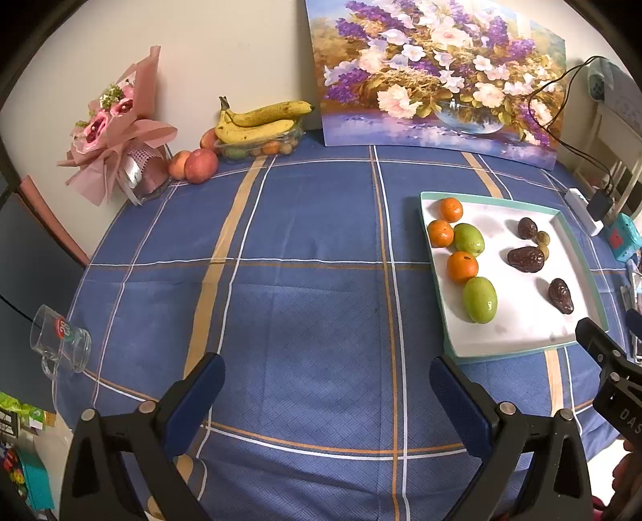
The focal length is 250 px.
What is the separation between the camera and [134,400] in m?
0.227

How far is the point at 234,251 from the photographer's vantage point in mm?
331

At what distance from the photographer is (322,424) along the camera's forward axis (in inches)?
8.21

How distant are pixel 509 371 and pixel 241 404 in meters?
0.296

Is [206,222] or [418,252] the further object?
[206,222]

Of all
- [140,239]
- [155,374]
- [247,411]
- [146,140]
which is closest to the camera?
[247,411]

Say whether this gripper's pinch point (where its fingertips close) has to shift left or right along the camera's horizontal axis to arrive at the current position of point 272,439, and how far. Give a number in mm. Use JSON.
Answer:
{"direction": "left", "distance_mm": 51}

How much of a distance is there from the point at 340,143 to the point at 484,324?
424mm

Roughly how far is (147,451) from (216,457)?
0.703ft

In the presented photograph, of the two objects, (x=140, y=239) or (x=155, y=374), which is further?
(x=140, y=239)

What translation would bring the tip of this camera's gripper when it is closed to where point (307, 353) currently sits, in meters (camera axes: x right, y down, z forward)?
(-0.018, 0.040, 0.118)

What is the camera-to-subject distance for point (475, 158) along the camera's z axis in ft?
1.330

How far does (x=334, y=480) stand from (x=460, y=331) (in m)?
0.201

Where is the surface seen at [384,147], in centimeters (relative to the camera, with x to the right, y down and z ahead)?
(12.1, -27.3, 43.7)

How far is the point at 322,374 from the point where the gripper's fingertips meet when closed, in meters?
0.120

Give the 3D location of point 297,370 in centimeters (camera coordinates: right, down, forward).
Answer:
(-2.7, 9.1, 24.0)

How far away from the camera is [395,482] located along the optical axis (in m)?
0.167

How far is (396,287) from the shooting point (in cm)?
27.7

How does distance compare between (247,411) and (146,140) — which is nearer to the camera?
(247,411)

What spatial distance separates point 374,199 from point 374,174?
0.064 m

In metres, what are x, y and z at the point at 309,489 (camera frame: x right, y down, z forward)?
(-0.014, 0.193, 0.167)

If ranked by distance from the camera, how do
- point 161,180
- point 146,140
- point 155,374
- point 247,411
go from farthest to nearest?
point 161,180, point 146,140, point 155,374, point 247,411

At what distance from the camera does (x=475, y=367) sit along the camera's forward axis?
0.217 metres

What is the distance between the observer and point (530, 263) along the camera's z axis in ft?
0.794

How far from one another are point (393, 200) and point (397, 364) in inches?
9.43

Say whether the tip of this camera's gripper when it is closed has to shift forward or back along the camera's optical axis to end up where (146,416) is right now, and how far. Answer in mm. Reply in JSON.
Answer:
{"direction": "back", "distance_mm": 75}

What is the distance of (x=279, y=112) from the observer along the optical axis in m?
0.406
